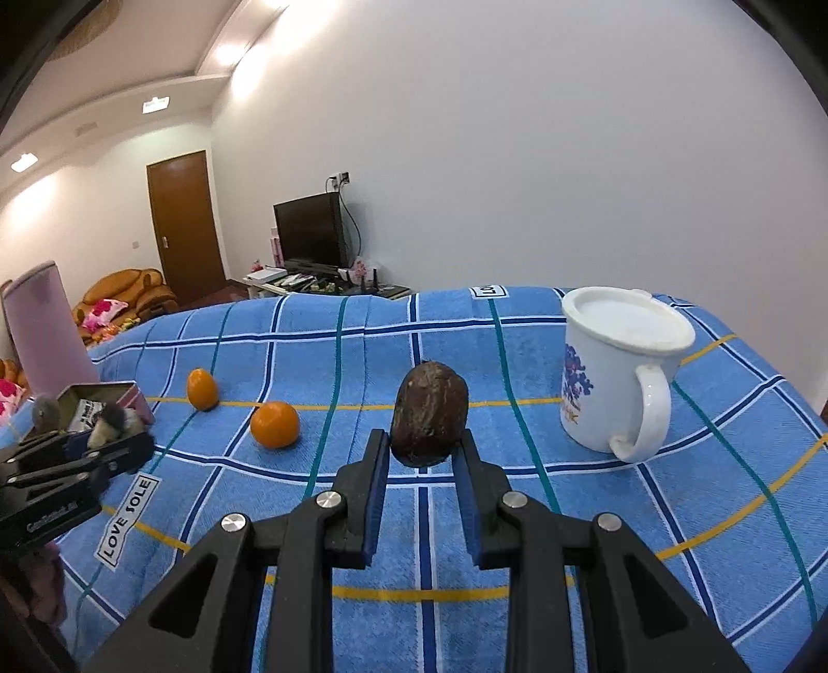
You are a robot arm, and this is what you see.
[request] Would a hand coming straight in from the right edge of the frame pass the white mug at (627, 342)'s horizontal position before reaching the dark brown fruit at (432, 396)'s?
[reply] yes
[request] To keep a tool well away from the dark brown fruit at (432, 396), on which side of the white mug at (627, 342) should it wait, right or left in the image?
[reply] right
